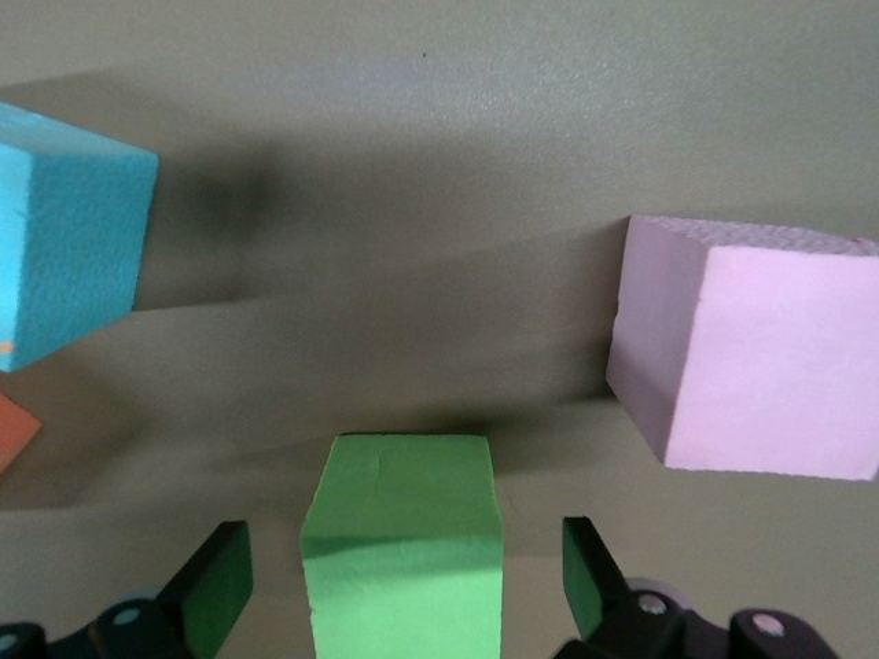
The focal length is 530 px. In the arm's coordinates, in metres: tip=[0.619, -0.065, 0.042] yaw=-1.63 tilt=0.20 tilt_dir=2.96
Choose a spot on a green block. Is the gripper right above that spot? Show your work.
Green block: pixel (403, 556)
Going straight down, the gripper lands at: (407, 525)
Offset right in the picture ≈ -0.001 m
Offset up in the picture ≈ -0.002 m
Picture right, in the arm's axes = (cos(yaw), sin(yaw)) = (cos(-1.63), sin(-1.63)) = (-0.059, -0.998)
Picture up, in the arm's axes = (-sin(yaw), cos(yaw)) = (0.998, -0.059)
Move = offset right × picture right + offset up × picture up = -0.001 × (-0.059, -0.998) + (-0.002) × (0.998, -0.059) = (-0.002, 0.001) m
Goal = tip + move = (0.619, -0.065) + (-0.002, 0.001) = (0.617, -0.064) m
Length of the move = √((-0.002)² + 0.001²) = 0.002 m
Lined up (within 0.02 m)? 0.002 < 0.02, so yes
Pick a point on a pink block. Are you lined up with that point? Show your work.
Pink block: pixel (747, 350)
Going straight down, the gripper lands at: (407, 525)
Offset right in the picture ≈ 0.089 m
Offset up in the picture ≈ 0.061 m
Picture right, in the arm's axes = (cos(yaw), sin(yaw)) = (cos(-1.63), sin(-1.63)) = (-0.059, -0.998)
Picture up, in the arm's axes = (-sin(yaw), cos(yaw)) = (0.998, -0.059)
Move = offset right × picture right + offset up × picture up = 0.089 × (-0.059, -0.998) + 0.061 × (0.998, -0.059) = (0.056, -0.092) m
Goal = tip + move = (0.619, -0.065) + (0.056, -0.092) = (0.675, -0.157) m
Length of the move = √(0.056² + (-0.092)²) = 0.108 m
Lined up (within 0.02 m)? 0.108 ≥ 0.02, so no
